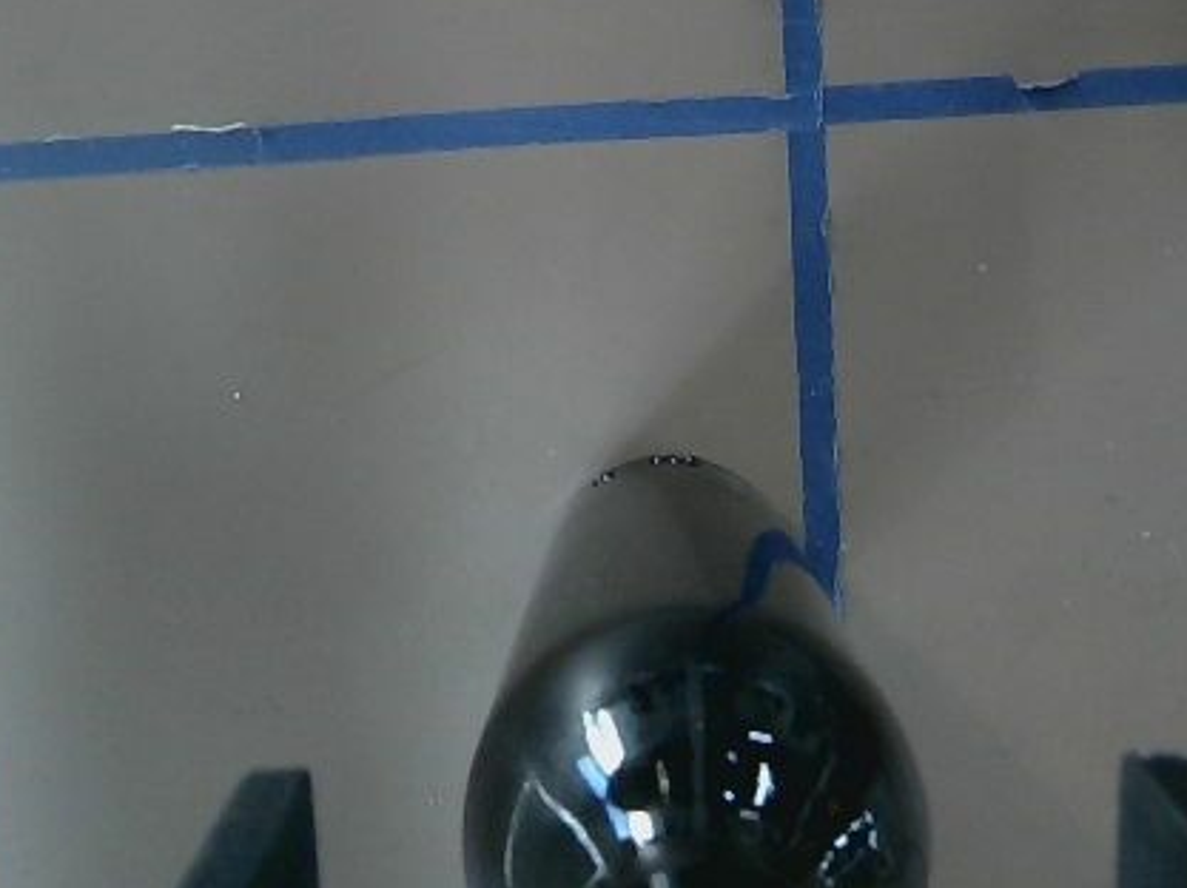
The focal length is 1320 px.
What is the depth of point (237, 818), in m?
0.132
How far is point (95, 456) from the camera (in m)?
0.351
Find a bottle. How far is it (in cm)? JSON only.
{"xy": [695, 804], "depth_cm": 18.1}
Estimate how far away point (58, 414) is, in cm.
35.0
